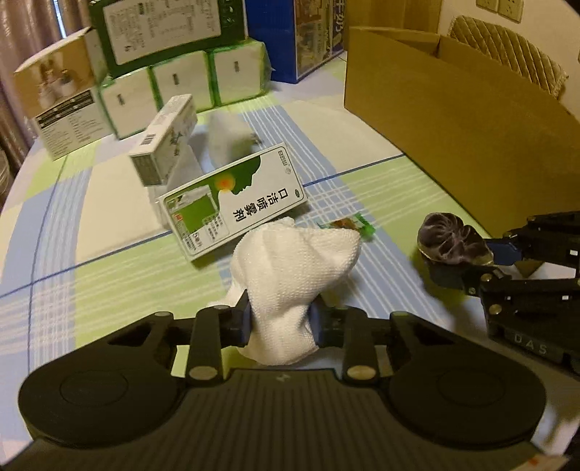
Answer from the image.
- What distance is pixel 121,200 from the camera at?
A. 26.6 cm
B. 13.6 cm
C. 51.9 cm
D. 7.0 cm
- A.
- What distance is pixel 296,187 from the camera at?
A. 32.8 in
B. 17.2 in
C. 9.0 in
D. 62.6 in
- C.
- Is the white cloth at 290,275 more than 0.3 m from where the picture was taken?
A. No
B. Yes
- A.
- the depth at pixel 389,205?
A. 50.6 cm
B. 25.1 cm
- B.
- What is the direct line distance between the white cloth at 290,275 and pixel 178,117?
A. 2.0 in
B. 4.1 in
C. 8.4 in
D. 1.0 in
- C.
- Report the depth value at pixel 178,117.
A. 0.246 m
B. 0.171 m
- A.
